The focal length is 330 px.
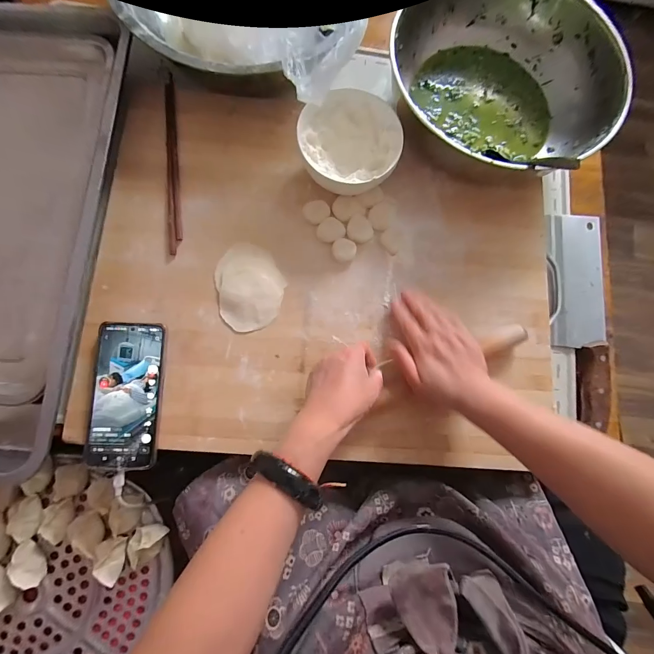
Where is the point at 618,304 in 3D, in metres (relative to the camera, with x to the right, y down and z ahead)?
(1.151, -0.087, 1.303)

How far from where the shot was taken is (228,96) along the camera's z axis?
0.467 m

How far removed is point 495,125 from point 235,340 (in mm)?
488

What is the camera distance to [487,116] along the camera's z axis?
490mm

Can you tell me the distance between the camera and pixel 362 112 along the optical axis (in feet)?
1.409

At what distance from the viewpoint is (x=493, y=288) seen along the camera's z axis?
44.4 centimetres

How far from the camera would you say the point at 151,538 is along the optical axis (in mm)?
405

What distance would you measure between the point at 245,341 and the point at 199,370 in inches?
2.51

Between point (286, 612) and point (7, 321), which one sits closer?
point (286, 612)

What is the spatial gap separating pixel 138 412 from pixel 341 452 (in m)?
0.239

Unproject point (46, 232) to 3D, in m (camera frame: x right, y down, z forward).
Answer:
(-0.353, -0.119, 0.416)

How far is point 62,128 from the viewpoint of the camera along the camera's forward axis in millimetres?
437

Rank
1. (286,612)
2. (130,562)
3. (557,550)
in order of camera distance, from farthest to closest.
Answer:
(130,562)
(557,550)
(286,612)

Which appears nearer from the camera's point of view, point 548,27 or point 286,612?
point 286,612

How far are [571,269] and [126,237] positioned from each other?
1.992 feet

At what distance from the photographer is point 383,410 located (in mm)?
402

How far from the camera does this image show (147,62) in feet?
1.609

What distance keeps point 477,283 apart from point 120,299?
461 mm

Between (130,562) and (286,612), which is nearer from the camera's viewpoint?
(286,612)

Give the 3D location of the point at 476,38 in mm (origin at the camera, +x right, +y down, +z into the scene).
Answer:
(231, -447, 512)

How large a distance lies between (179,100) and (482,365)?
53.4 cm

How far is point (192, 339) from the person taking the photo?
0.400 metres

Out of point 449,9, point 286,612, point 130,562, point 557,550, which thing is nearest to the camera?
point 286,612
